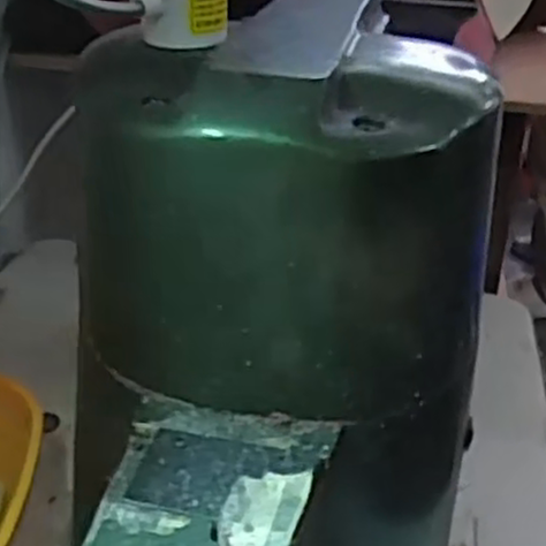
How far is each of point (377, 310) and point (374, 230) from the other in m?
0.04

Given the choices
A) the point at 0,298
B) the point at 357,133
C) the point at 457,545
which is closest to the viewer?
the point at 357,133

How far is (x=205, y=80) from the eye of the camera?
336mm

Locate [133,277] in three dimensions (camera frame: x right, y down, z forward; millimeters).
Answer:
(-61, 2, 370)

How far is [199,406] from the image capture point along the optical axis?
1.239 feet

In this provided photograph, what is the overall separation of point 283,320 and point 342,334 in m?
0.03

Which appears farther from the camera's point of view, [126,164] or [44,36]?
[44,36]

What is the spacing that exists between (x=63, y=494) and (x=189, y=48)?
1.122 ft

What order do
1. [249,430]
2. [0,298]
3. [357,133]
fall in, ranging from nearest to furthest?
[357,133]
[249,430]
[0,298]

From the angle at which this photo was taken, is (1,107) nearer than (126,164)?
No

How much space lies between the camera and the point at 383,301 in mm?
355

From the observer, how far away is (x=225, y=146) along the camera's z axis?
1.070 ft

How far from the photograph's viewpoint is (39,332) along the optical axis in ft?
2.48

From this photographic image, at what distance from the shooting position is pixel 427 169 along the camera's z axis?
1.117ft

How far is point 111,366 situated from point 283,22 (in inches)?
7.67

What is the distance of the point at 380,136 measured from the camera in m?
0.33

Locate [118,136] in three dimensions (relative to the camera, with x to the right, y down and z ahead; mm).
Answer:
(-64, -57, 348)

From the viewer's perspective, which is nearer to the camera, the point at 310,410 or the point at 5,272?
the point at 310,410

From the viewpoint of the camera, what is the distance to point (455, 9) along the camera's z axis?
86.0cm

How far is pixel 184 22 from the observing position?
0.37m

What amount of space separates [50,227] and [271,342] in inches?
23.10

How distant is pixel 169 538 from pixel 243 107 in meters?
0.16

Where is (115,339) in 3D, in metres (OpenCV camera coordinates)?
(-0.072, 0.030, 0.390)
